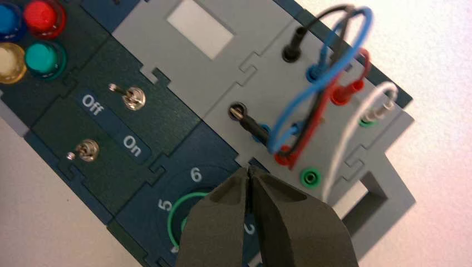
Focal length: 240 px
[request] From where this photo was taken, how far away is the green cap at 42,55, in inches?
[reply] Estimated at 7.0 in.
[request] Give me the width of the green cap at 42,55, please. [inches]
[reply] 0.9 in
